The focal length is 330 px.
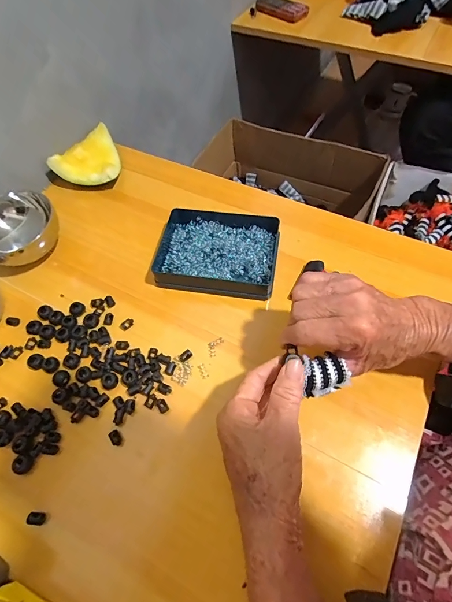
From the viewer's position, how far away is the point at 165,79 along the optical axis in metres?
0.682

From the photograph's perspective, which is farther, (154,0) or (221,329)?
(154,0)

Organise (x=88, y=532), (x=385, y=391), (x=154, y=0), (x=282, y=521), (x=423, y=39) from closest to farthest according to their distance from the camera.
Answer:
(x=282, y=521) → (x=88, y=532) → (x=385, y=391) → (x=154, y=0) → (x=423, y=39)

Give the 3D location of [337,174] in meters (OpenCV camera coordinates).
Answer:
(0.328, -0.372, 0.957)

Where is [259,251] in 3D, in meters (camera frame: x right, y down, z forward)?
(0.043, -0.063, 0.418)

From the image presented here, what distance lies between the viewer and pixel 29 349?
0.383 m

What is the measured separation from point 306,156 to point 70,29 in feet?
2.182

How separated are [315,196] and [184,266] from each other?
78.9cm

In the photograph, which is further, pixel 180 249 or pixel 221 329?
pixel 180 249

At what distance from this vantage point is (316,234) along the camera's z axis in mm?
442

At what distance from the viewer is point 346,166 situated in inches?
36.28

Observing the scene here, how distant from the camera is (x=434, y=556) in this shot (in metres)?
0.251

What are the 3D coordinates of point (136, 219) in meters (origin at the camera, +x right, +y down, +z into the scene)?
(-0.133, -0.120, 0.482)

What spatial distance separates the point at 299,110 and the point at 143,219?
1214mm

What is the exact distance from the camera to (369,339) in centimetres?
24.4

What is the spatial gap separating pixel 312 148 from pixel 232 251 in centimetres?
65.7

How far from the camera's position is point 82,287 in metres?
0.426

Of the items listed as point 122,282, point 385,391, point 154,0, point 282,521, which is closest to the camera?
point 282,521

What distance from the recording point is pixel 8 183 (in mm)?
480

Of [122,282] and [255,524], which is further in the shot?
[122,282]

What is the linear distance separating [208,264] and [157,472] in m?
0.240

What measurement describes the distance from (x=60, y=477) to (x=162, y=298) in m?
0.213

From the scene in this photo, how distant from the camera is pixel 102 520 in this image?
0.965 feet
